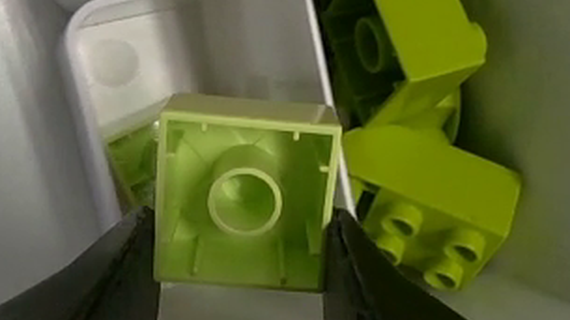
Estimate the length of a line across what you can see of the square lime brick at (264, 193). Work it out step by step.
True size ≈ 3.2 cm
Endpoints: (157, 186), (331, 198)
Size in pixels = √((331 - 157)² + (198 - 186)²) = 174 px
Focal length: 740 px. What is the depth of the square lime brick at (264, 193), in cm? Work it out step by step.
Depth = focal length × true size / size in pixels = 740 × 3.2 / 174 = 13.6 cm
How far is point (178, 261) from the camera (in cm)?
14.0
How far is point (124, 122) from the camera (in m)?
0.23
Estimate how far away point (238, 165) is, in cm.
13.3
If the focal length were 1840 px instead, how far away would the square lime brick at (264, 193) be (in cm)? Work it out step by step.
Depth = focal length × true size / size in pixels = 1840 × 3.2 / 174 = 33.8 cm
